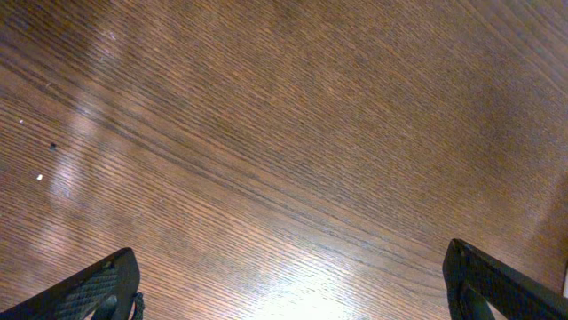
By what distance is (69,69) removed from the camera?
0.145 meters

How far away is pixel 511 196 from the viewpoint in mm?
204

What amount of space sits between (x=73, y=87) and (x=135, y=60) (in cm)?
3.5

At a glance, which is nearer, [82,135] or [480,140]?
[82,135]

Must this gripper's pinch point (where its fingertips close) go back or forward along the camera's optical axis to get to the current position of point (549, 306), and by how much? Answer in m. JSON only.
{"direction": "back", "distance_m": 0.038}

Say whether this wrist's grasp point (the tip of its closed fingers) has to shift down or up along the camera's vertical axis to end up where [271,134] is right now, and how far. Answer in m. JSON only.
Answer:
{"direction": "up", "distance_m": 0.049}

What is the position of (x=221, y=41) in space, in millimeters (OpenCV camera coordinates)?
(-34, -64, 154)

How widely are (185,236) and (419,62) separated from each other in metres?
0.176

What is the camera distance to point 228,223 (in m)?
0.176

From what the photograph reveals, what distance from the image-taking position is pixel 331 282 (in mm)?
195

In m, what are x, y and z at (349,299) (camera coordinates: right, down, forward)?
(0.045, 0.097, 0.201)

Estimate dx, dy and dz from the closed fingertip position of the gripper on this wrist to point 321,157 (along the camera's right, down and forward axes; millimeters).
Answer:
(23, -35, 81)

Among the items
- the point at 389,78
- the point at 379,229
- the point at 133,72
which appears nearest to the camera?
the point at 133,72

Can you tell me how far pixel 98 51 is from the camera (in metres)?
0.145

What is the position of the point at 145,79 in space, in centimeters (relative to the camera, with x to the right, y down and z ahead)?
(-7.4, -4.3, 15.2)

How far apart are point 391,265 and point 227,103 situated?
155 mm

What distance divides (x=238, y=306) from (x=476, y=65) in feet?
0.711

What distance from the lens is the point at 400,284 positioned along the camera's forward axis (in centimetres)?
20.5

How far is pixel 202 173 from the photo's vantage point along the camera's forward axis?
167 millimetres

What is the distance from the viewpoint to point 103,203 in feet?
0.530

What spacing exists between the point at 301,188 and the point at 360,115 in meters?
0.057

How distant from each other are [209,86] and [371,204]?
0.123 meters

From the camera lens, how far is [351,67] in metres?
0.167

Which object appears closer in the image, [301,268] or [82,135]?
[82,135]

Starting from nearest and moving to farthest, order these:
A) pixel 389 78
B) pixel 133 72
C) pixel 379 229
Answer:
pixel 133 72
pixel 389 78
pixel 379 229

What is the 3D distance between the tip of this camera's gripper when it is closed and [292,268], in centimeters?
10.0

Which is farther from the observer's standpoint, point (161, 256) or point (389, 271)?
point (389, 271)
